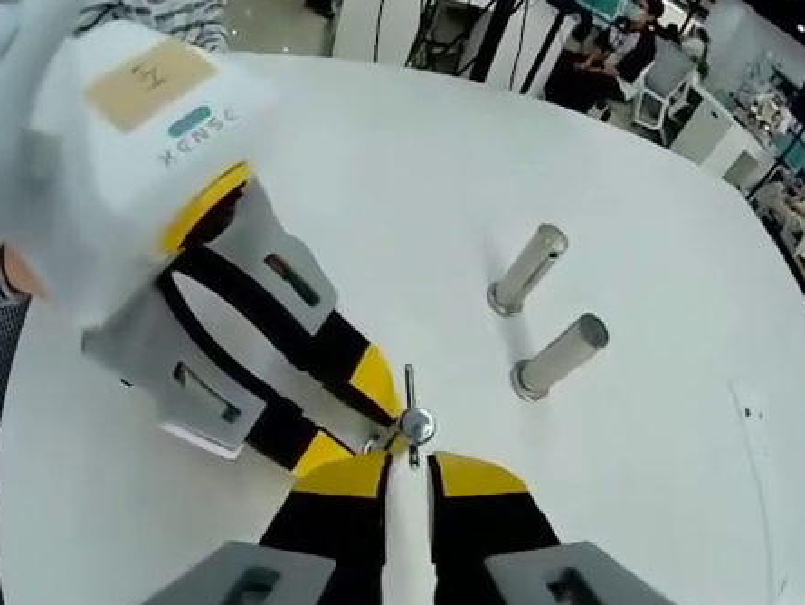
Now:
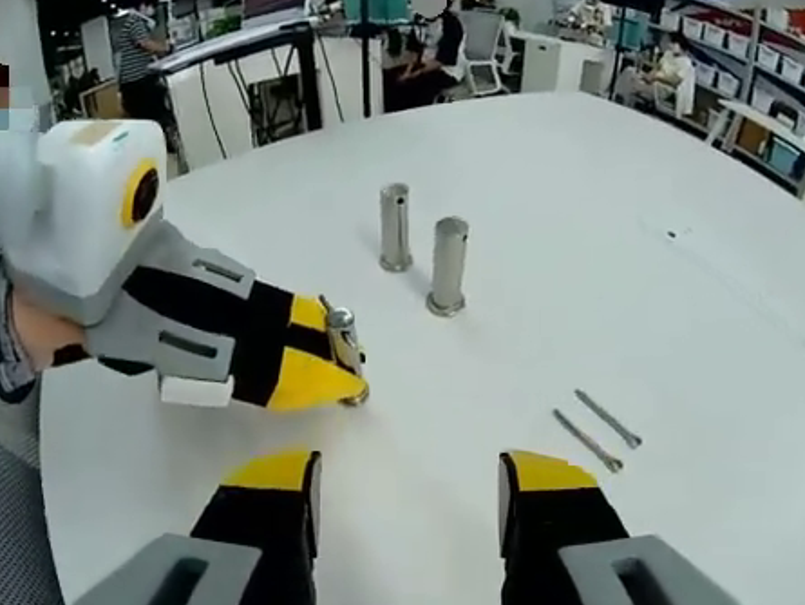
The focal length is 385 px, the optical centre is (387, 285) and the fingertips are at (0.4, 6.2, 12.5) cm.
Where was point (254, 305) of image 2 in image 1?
[317, 345]
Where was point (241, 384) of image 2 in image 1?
[257, 449]
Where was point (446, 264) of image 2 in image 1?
[560, 354]
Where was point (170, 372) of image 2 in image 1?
[173, 417]
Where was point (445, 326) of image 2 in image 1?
[519, 409]
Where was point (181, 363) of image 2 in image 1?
[190, 413]
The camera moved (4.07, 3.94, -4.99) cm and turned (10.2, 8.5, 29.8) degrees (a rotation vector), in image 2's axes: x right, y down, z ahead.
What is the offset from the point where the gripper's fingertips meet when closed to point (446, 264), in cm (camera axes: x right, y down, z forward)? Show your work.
Same point in image 1: (560, 354)
Lens distortion: too large to triangulate
Estimated depth: about 23.2 cm
Right of the camera = (x - centre x) * depth / focal length = (446 - 387) * 23.2 / 385 = 3.6 cm
Down from the camera = (y - centre y) * depth / focal length = (264 - 285) * 23.2 / 385 = -1.3 cm
Offset = (right, down, depth) - fingertips = (3.6, -1.3, 23.2) - (0.4, 6.2, 12.5) = (3.2, -7.5, 10.7) cm
Between the fingers? no
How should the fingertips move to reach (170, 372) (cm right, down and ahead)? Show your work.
Same point in image 1: (173, 417)
Lens distortion: significant, but it mostly cancels in the depth
With the camera's turn undone = (173, 417) rotated by (-10.2, -8.5, -29.8) degrees = (201, 642)
Parallax in y = 642 - 372 = 270 px
Pixels from centre = 642 - 285 = 357 px
Depth = (focal length * move down - pixels from centre * move ahead) / parallax = (385 * 3.94 - 357 * (-4.99)) / 270 = (1516.9 - (-1781.43)) / 270 = 3298.33 / 270 = 12.2 cm
Right of the camera: about -7.9 cm
Down from the camera: about 3.2 cm
Offset = (right, down, depth) - fingertips = (-7.9, 3.2, 12.2) - (0.4, 6.2, 12.5) = (-8.3, -3.0, -0.3) cm
Between the fingers? no
